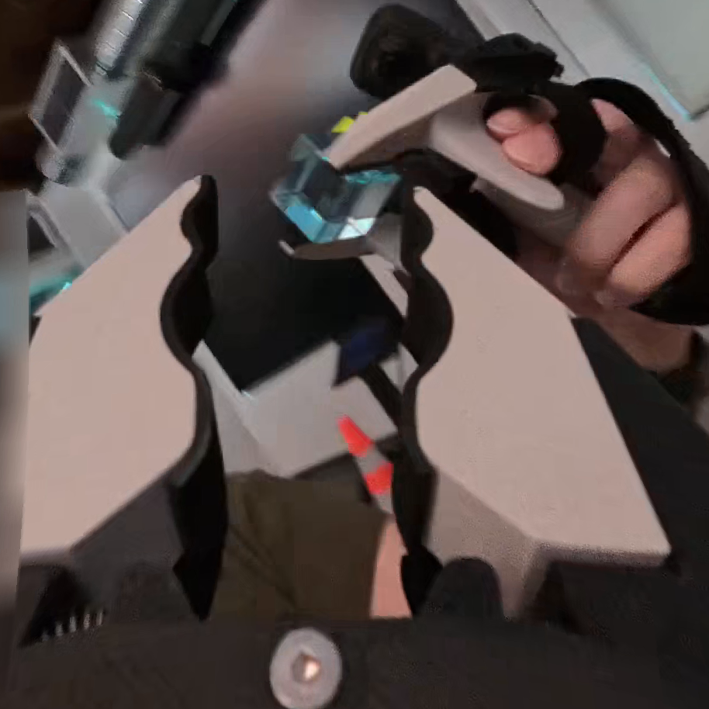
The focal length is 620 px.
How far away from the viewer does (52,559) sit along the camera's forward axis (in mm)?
66

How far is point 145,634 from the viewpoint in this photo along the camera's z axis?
0.057m

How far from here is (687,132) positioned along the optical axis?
248.1 centimetres

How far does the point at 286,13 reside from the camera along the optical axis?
1.512m

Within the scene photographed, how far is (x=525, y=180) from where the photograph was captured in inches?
7.46

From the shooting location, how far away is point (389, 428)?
12.744 ft
